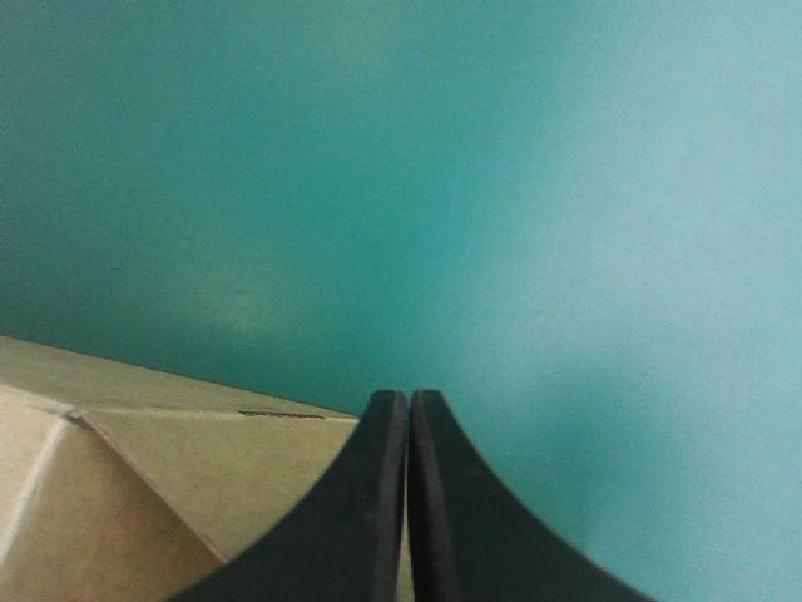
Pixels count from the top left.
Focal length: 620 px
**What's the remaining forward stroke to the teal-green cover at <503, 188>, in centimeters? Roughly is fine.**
18 cm

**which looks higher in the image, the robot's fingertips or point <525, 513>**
the robot's fingertips

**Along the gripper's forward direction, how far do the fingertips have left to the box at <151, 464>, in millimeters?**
6 mm

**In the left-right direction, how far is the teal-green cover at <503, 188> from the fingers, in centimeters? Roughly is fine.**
5 cm to the right

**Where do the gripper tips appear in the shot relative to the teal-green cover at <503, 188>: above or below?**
below

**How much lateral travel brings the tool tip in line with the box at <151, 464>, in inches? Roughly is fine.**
2 in to the left

